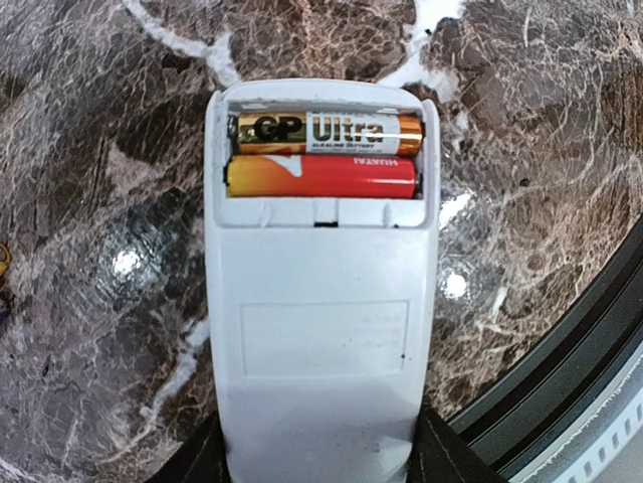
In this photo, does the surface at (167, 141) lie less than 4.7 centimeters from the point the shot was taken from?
No.
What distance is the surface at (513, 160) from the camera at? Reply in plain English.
Approximately 9.2 centimeters.
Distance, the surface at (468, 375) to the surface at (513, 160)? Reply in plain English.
Best guess: 7.0 centimeters.
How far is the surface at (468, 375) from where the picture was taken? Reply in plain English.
The surface at (468, 375) sits about 10.0 centimeters away.
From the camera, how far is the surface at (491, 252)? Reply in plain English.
Looks like 9.5 centimeters.
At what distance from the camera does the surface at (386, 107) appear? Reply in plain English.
I'd estimate 7.4 centimeters.
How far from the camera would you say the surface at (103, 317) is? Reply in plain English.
Estimated at 8.8 centimeters.
